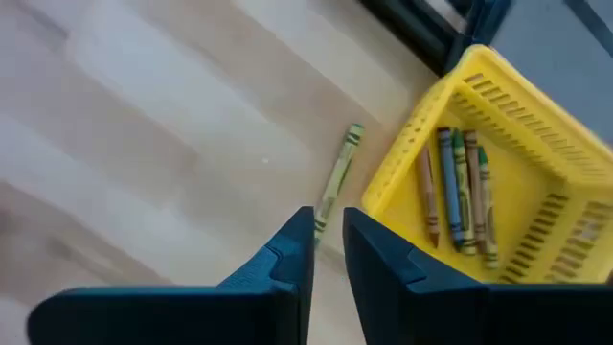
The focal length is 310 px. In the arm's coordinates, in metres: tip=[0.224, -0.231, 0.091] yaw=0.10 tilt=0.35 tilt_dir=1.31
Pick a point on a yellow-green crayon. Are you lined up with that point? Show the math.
Yellow-green crayon: pixel (337, 177)
Going straight down, the gripper lands at: (303, 195)
Offset right in the image ≈ 0.023 m
Offset up in the image ≈ 0.011 m
Image right, in the arm's axes = (cos(yaw), sin(yaw)) = (cos(0.10), sin(0.10)) = (0.995, 0.100)
Image up, in the arm's axes = (-sin(yaw), cos(yaw)) = (-0.100, 0.995)
Move = offset right · image right + offset up · image up = 0.023 · (0.995, 0.100) + 0.011 · (-0.100, 0.995) = (0.022, 0.013) m
New position = tip + move = (0.224, -0.231) + (0.022, 0.013) = (0.246, -0.218) m
Length of the move = √(0.022² + 0.013²) = 0.026 m
Lined up (within 0.02 m)? 0.026 ≥ 0.02, so no
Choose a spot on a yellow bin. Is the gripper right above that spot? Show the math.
Yellow bin: pixel (412, 152)
Going straight down, the gripper lands at: (303, 195)
Offset right in the image ≈ 0.051 m
Offset up in the image ≈ 0.027 m
Image right, in the arm's axes = (cos(yaw), sin(yaw)) = (cos(0.10), sin(0.10)) = (0.995, 0.100)
Image up, in the arm's axes = (-sin(yaw), cos(yaw)) = (-0.100, 0.995)
Move = offset right · image right + offset up · image up = 0.051 · (0.995, 0.100) + 0.027 · (-0.100, 0.995) = (0.048, 0.032) m
New position = tip + move = (0.224, -0.231) + (0.048, 0.032) = (0.272, -0.199) m
Length of the move = √(0.048² + 0.032²) = 0.058 m
Lined up (within 0.02 m)? 0.058 ≥ 0.02, so no
